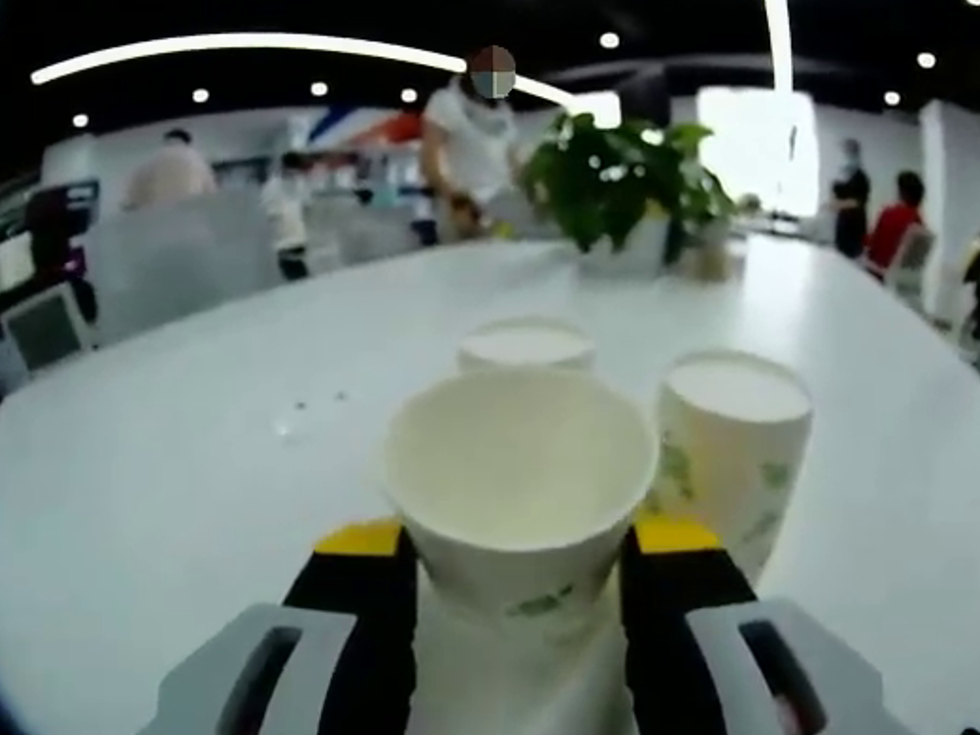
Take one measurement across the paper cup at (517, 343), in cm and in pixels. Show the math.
True span ≈ 5.0 cm
Endpoints: (461, 343), (593, 343)
Apparent span = 593 - 461 = 132 px
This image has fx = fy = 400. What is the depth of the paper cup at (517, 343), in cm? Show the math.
Depth = focal length × true span / apparent span = 400 × 5.0 / 132 = 15.2 cm
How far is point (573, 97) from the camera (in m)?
5.240
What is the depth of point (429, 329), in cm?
45.6
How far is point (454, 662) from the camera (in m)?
0.109
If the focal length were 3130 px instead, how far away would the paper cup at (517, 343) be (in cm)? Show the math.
Depth = focal length × true span / apparent span = 3130 × 5.0 / 132 = 118.6 cm
